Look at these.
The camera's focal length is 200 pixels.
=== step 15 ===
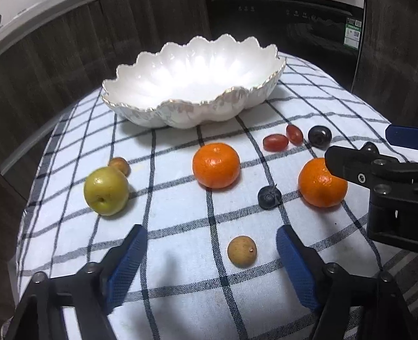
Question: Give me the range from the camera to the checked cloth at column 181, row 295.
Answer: 13.1 centimeters.

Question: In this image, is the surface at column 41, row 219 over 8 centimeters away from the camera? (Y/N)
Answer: Y.

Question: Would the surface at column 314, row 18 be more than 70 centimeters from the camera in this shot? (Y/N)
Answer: N.

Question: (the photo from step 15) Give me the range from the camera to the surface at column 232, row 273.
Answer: 13.8 centimeters.

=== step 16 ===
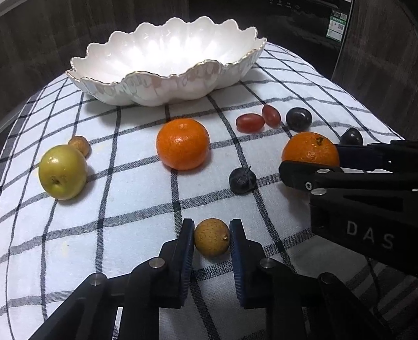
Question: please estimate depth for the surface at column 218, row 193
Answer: 15.8 centimeters.

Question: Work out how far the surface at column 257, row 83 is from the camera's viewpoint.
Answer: 26.9 centimeters.

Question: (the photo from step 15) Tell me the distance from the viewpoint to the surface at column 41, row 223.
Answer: 19.0 centimeters.

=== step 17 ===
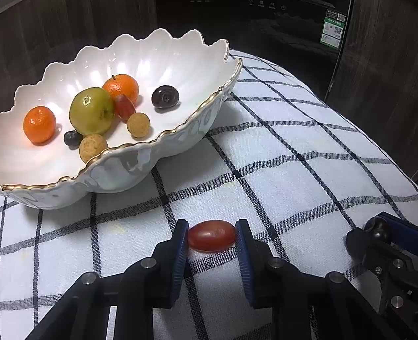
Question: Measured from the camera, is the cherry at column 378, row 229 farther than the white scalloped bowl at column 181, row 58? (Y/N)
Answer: N.

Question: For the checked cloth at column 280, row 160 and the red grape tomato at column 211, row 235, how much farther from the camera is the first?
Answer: 5.1 centimeters.

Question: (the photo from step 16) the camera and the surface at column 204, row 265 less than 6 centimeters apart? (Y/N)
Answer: N.

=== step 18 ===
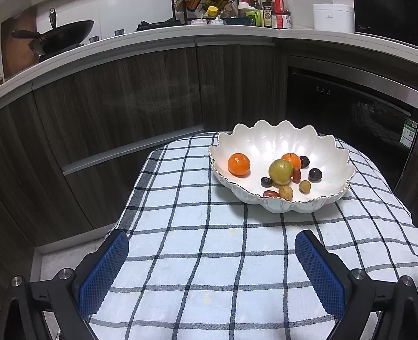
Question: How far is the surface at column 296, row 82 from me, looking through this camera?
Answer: 74.2 centimeters.

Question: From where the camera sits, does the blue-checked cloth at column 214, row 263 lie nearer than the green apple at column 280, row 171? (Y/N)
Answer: Y.

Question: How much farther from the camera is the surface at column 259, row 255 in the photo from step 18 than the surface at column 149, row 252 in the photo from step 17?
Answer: 14.1 centimeters.

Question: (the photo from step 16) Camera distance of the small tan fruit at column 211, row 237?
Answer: 10.6 centimeters.

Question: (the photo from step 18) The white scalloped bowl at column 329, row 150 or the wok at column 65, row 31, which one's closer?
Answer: The white scalloped bowl.

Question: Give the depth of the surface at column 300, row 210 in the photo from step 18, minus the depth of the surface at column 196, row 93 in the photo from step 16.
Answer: 8.0 centimeters.

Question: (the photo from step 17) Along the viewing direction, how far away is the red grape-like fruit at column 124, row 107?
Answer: 18.0 centimeters.

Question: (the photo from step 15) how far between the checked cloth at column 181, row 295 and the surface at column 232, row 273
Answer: 4.3 centimeters.

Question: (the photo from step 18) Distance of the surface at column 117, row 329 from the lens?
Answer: 16.9 centimeters.

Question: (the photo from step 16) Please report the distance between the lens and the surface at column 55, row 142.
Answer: 20.3 centimeters.

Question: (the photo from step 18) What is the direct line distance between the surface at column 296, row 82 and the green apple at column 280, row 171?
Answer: 59.4 centimeters.

